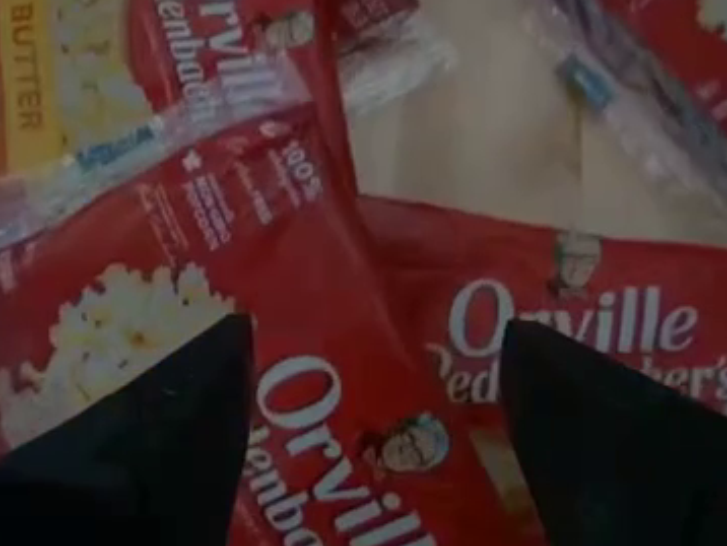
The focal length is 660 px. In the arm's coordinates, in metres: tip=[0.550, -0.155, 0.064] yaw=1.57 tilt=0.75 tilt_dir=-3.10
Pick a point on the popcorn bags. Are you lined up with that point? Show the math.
Popcorn bags: at (344, 415)
Spot straight below the gripper: (383, 385)
Error right in the image ≈ -0.008 m
Error up in the image ≈ -0.006 m
Image right, in the arm's axes = (cos(yaw), sin(yaw)) = (cos(1.57), sin(1.57)) = (0.001, 1.000)
Image up, in the arm's axes = (-sin(yaw), cos(yaw)) = (-1.000, 0.001)
Move = error right · image right + error up · image up = -0.008 · (0.001, 1.000) + (-0.006) · (-1.000, 0.001) = (0.006, -0.008) m
New position = tip + move = (0.550, -0.155) + (0.006, -0.008) = (0.556, -0.163) m
Distance to move = √(0.006² + (-0.008)²) = 0.010 m
Lined up (within 0.02 m)? 0.010 < 0.02, so yes
